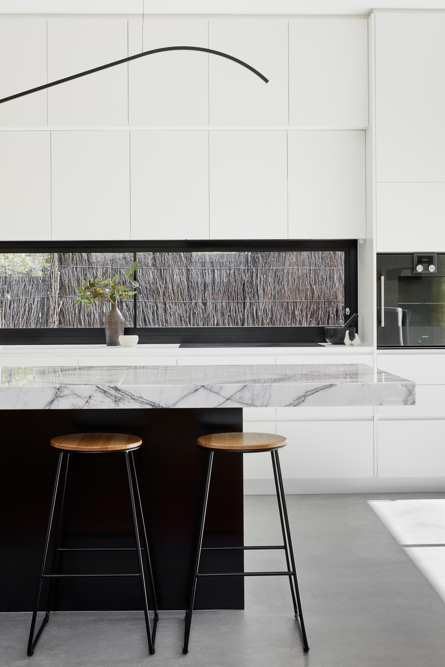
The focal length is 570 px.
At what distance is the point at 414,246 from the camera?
13.4 ft

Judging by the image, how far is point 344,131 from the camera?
13.9 feet

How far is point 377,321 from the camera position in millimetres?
4117

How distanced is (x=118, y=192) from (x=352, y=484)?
273cm

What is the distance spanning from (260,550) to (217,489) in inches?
36.4

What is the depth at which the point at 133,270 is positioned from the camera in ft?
14.9

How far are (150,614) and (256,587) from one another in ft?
1.80

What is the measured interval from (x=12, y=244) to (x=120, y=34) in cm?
177

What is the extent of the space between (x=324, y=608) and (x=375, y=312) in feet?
7.36

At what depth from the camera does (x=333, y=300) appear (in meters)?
4.66

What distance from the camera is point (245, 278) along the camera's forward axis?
469cm

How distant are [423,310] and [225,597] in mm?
2582

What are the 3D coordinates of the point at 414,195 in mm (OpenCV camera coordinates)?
(1381, -993, 4082)

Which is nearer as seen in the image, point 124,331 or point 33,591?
point 33,591

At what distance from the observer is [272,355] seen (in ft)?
13.3

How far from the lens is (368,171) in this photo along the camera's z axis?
4191 mm

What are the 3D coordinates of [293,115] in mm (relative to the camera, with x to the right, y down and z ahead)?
(522, -1595, 4148)

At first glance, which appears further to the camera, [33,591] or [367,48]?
[367,48]

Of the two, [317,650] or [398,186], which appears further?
[398,186]

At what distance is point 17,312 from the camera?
4.63 metres

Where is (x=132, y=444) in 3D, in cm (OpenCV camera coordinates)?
(-33, 41, 210)
